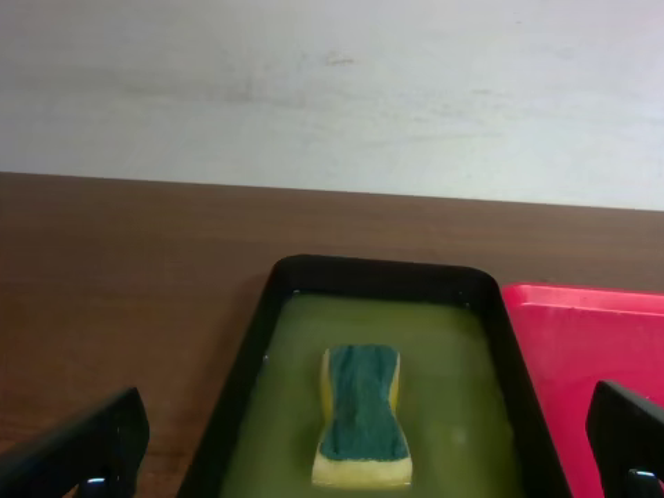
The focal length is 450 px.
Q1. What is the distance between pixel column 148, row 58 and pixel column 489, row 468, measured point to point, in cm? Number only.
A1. 57.1

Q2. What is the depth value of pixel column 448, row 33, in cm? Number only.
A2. 52.0

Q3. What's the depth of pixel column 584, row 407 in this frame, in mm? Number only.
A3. 302

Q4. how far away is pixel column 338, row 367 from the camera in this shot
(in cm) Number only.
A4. 29.5

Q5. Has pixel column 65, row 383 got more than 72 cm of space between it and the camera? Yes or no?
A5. no

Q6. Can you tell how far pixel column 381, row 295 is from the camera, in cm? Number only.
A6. 40.1

